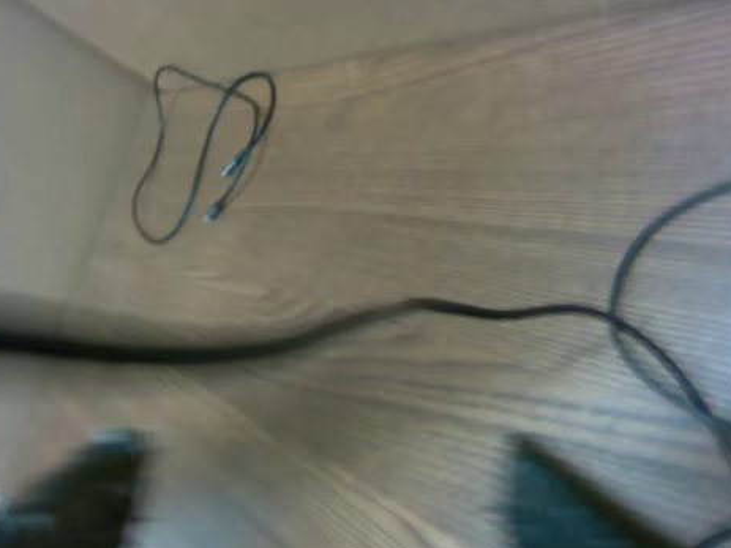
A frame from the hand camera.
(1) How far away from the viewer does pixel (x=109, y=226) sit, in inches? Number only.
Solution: 31.3
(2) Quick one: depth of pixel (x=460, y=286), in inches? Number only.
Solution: 15.0
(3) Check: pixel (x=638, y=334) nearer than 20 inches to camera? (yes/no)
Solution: yes
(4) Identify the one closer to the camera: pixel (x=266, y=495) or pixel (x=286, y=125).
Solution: pixel (x=266, y=495)
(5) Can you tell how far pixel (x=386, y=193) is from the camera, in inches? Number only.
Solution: 17.8
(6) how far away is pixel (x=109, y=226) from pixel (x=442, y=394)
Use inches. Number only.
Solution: 25.7
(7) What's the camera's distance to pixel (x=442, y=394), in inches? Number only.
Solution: 14.4
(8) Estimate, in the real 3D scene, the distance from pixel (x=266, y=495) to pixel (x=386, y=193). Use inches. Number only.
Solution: 11.1
